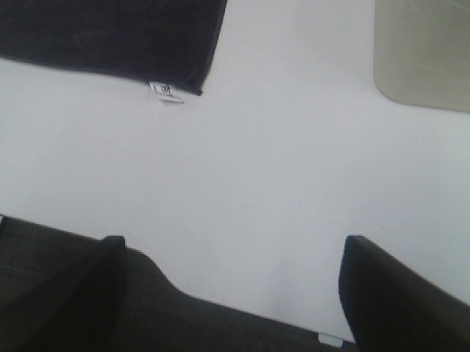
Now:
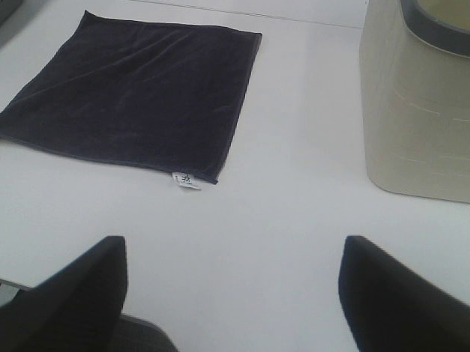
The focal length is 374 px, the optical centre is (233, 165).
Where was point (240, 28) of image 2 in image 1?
out of view
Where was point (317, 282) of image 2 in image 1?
[310, 206]
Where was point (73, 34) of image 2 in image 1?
out of view
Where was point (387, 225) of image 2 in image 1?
[392, 141]
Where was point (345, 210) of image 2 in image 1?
[347, 124]
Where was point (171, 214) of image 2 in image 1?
[150, 132]
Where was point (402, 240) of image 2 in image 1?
[406, 158]
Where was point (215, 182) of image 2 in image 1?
[200, 93]
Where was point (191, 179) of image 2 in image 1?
[172, 89]
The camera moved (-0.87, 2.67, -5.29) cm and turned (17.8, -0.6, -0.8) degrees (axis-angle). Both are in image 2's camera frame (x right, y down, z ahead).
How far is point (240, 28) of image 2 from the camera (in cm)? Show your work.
Same point in image 1: out of view, so can't triangulate
Estimated depth ≈ 64.1 cm
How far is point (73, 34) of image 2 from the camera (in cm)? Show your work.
Same point in image 1: out of view, so can't triangulate
Estimated depth ≈ 63.9 cm
